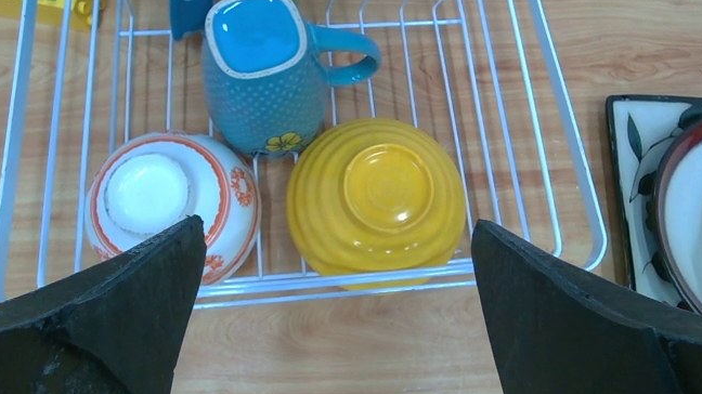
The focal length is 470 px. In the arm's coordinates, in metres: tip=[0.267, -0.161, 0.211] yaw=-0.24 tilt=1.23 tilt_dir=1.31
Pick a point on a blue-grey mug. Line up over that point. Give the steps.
Blue-grey mug: at (268, 81)
Where the gripper would land: (321, 284)
Error right in the image ≈ -0.033 m
Error up in the image ≈ 0.092 m
Image right, in the arm's axes = (cos(yaw), sin(yaw)) = (cos(-0.24), sin(-0.24)) = (0.971, -0.238)
Image up, in the arm's axes = (-sin(yaw), cos(yaw)) = (0.238, 0.971)
Move = error right × image right + error up × image up = -0.033 × (0.971, -0.238) + 0.092 × (0.238, 0.971) = (-0.010, 0.097) m
Goal = tip + move = (0.267, -0.161) + (-0.010, 0.097) = (0.257, -0.064) m
Length of the move = √((-0.010)² + 0.097²) = 0.098 m
Lined up before moving (within 0.02 m)? 0.098 ≥ 0.02, so no
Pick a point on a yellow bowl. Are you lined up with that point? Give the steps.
Yellow bowl: at (376, 192)
Where the gripper would land: (321, 284)
Error right in the image ≈ 0.031 m
Error up in the image ≈ 0.052 m
Image right, in the arm's axes = (cos(yaw), sin(yaw)) = (cos(-0.24), sin(-0.24)) = (0.971, -0.238)
Image up, in the arm's axes = (-sin(yaw), cos(yaw)) = (0.238, 0.971)
Move = error right × image right + error up × image up = 0.031 × (0.971, -0.238) + 0.052 × (0.238, 0.971) = (0.042, 0.043) m
Goal = tip + move = (0.267, -0.161) + (0.042, 0.043) = (0.309, -0.118) m
Length of the move = √(0.042² + 0.043²) = 0.060 m
Lined up (within 0.02 m)? 0.060 ≥ 0.02, so no
